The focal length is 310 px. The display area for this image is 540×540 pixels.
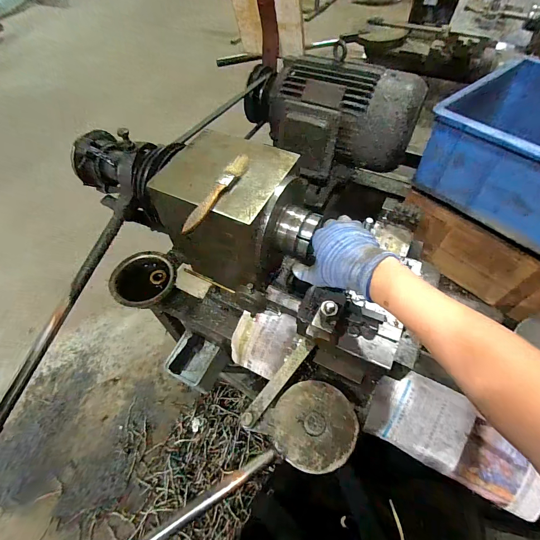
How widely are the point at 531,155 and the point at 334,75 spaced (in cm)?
38.4

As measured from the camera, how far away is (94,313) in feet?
4.78

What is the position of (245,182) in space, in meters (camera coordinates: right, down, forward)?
(-0.034, -0.122, 0.433)

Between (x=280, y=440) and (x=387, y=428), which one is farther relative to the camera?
(x=387, y=428)

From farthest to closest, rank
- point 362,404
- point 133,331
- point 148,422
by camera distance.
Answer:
point 133,331
point 148,422
point 362,404

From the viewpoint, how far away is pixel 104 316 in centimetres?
144.9

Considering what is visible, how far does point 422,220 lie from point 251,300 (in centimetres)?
39.2

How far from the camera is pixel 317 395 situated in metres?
0.39

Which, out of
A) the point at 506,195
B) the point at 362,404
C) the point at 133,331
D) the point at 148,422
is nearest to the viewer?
the point at 362,404

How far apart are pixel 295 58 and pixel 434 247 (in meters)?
0.50

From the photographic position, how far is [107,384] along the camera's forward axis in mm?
1303

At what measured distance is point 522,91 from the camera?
0.61 m

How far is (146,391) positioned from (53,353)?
1.597ft

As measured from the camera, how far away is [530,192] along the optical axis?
17.99 inches

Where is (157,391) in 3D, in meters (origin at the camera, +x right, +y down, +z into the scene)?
(-0.458, 0.497, 1.267)

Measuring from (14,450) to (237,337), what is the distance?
115.2 centimetres

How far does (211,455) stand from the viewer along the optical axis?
41.92 inches

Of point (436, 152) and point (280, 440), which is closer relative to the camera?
point (280, 440)

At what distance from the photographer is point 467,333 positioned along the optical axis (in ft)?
0.84

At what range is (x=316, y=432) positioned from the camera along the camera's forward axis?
37.1 centimetres

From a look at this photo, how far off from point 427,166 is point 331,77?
10.52 inches

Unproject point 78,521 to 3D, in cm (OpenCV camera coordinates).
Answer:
(-63.6, 83.5, 103.2)

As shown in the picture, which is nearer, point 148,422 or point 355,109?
point 355,109
